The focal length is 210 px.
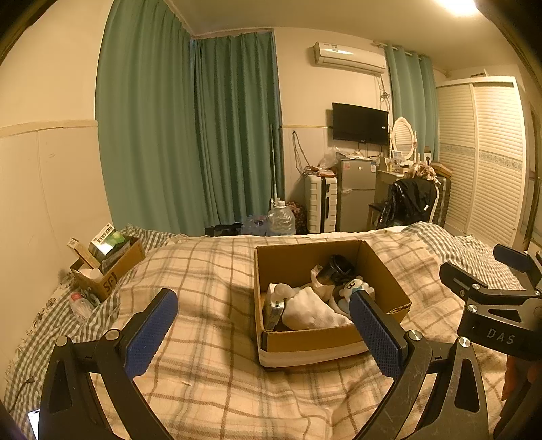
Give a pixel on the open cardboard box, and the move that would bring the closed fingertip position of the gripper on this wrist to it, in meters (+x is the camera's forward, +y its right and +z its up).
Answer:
(305,342), offset (0.089, 0.050, -0.096)

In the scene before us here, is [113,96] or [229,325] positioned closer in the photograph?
[229,325]

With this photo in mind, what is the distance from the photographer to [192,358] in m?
0.222

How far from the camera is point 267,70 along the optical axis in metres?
1.857

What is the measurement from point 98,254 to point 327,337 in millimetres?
583

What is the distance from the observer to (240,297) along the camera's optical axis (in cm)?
37.7

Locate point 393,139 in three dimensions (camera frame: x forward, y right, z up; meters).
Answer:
(1.978, 1.565, 1.115)

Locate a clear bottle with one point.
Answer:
(79, 304)

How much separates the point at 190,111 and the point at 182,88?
33.8 cm

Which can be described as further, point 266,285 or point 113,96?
point 113,96

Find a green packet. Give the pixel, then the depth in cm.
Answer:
(106, 242), 46.8 cm

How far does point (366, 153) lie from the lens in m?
2.135

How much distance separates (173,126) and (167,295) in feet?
5.773

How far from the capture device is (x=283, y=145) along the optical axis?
7.148 feet

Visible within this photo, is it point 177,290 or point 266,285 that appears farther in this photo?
point 266,285

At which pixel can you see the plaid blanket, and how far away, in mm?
(210,365), 220 mm

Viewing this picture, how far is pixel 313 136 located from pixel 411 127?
1.362 m

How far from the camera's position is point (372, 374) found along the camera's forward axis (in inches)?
8.76

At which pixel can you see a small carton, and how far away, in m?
(272, 310), 0.292 m

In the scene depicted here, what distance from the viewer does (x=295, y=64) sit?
5.898ft

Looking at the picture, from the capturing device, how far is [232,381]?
0.212 meters

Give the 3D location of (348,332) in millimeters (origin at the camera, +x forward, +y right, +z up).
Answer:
(219, 104, -123)
